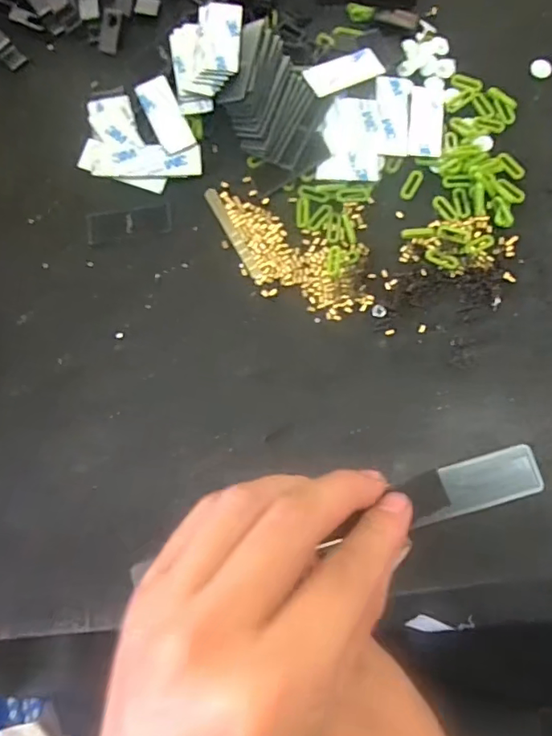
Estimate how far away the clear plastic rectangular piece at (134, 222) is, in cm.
31.5
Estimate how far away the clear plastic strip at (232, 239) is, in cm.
31.0
